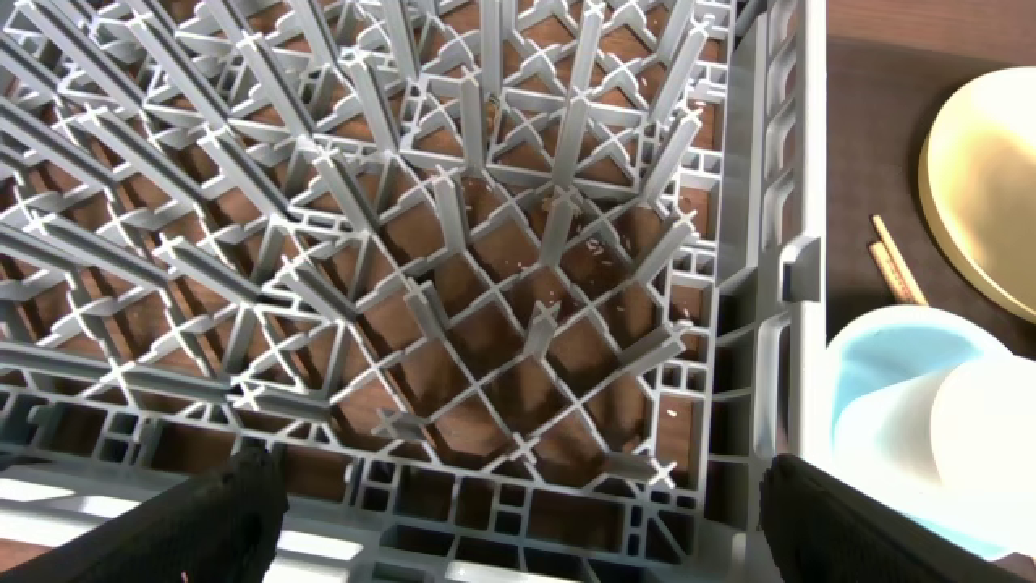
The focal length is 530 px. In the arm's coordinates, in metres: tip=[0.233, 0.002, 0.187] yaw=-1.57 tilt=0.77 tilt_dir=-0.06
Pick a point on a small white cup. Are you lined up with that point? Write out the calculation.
Small white cup: pixel (988, 463)
Where the gripper would land, going straight down: (499, 467)
Gap right in the picture: about 0.187 m
Gap up in the picture: about 0.003 m
Picture right, in the arm's axes = (cos(yaw), sin(yaw)) = (cos(-1.57), sin(-1.57)) = (0.001, -1.000)
Picture up, in the arm's axes = (-sin(yaw), cos(yaw)) = (1.000, 0.001)
Move = gap right * picture right + gap up * picture up = 0.187 * (0.001, -1.000) + 0.003 * (1.000, 0.001) = (0.003, -0.187) m
Goal = tip + move = (0.233, 0.002) + (0.003, -0.187) = (0.236, -0.185) m
Length of the move = sqrt(0.003^2 + (-0.187)^2) = 0.187 m
Lined up (within 0.02 m)? 0.187 >= 0.02, so no
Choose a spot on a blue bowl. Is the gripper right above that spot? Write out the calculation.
Blue bowl: pixel (881, 350)
Where the gripper would land, going straight down: (499, 467)
Gap right in the picture: about 0.203 m
Gap up in the picture: about 0.060 m
Picture right, in the arm's axes = (cos(yaw), sin(yaw)) = (cos(-1.57), sin(-1.57)) = (0.001, -1.000)
Picture up, in the arm's axes = (-sin(yaw), cos(yaw)) = (1.000, 0.001)
Move = gap right * picture right + gap up * picture up = 0.203 * (0.001, -1.000) + 0.060 * (1.000, 0.001) = (0.060, -0.203) m
Goal = tip + move = (0.233, 0.002) + (0.060, -0.203) = (0.293, -0.201) m
Length of the move = sqrt(0.060^2 + (-0.203)^2) = 0.212 m
Lined up (within 0.02 m)? 0.212 >= 0.02, so no
